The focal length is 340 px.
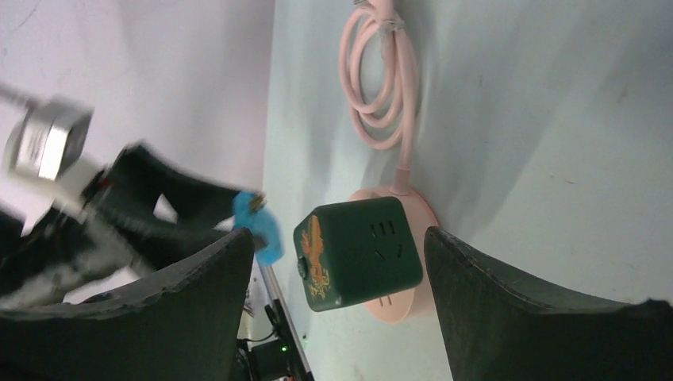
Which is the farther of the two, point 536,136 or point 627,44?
point 536,136

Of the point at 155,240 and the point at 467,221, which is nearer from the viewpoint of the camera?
the point at 467,221

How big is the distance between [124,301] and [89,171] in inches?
9.38

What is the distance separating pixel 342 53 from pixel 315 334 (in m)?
0.377

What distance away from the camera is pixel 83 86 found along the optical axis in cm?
48.7

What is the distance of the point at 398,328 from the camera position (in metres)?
0.288

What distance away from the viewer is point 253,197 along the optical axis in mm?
327

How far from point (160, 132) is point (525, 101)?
57.5 centimetres

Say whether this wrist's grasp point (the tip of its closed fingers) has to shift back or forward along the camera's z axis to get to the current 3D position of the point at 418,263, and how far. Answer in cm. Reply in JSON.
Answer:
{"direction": "forward", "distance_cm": 5.4}

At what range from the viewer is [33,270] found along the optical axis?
0.256 metres

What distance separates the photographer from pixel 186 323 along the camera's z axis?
86 mm

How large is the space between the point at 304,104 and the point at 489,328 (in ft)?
1.215

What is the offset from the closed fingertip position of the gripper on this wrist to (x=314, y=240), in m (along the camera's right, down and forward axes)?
(-0.014, 0.012, 0.053)

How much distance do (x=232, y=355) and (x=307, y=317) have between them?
0.413 metres

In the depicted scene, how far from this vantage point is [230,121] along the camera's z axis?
61.8 cm

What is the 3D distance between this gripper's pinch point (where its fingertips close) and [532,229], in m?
0.097

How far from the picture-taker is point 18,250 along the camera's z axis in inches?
10.03

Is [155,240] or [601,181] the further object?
[155,240]

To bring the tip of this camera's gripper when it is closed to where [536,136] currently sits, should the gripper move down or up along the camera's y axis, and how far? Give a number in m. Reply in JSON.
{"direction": "up", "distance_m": 0.044}

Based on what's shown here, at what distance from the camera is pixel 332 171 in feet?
1.204

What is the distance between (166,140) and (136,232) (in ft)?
1.331

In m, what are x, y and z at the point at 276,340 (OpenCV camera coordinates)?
(-0.112, 0.266, 0.606)

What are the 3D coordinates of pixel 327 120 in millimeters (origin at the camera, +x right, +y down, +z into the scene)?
(-13, -75, 363)

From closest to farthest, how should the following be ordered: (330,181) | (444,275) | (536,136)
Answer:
(444,275) → (536,136) → (330,181)

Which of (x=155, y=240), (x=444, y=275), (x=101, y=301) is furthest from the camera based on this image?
(x=155, y=240)

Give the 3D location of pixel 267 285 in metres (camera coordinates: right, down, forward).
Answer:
(-0.152, 0.199, 0.719)

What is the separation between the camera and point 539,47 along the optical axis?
152 mm
